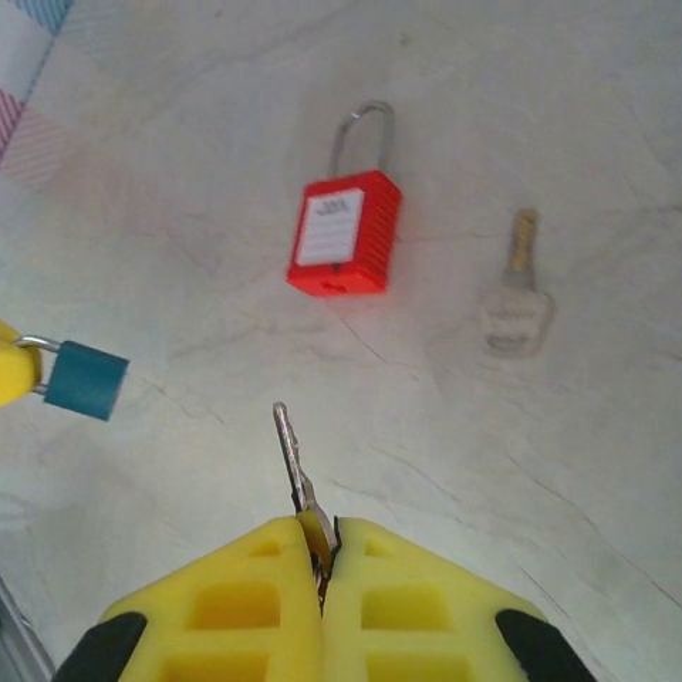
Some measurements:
- If this photo were rotated 360 degrees, which side would the small blue padlock @ (x=87, y=375) be on, right or left?
- left
- From the camera's perspective, is 'to the right of the red padlock @ (x=347, y=220)' a wrong description of where the small blue padlock @ (x=87, y=375) is?
- yes
